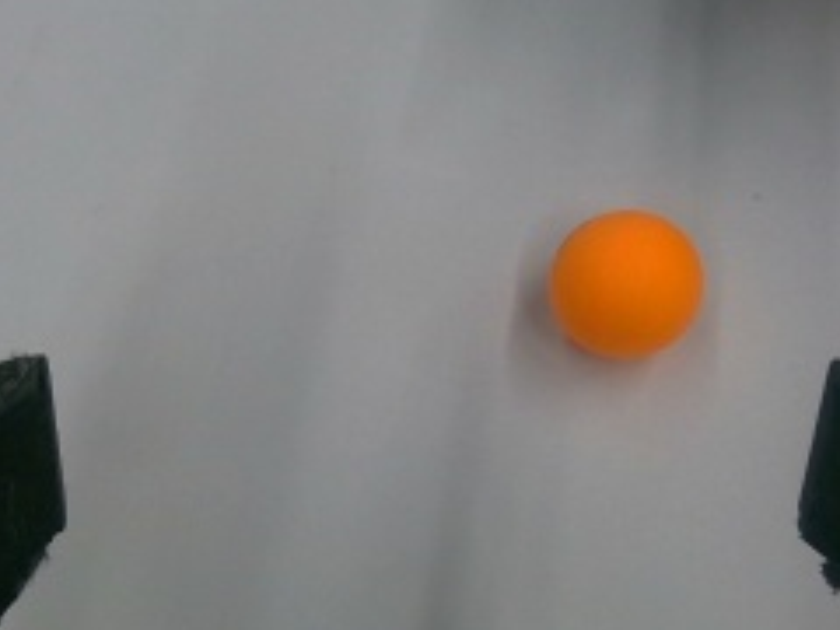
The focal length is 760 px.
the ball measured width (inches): 1.6
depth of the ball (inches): 7.5
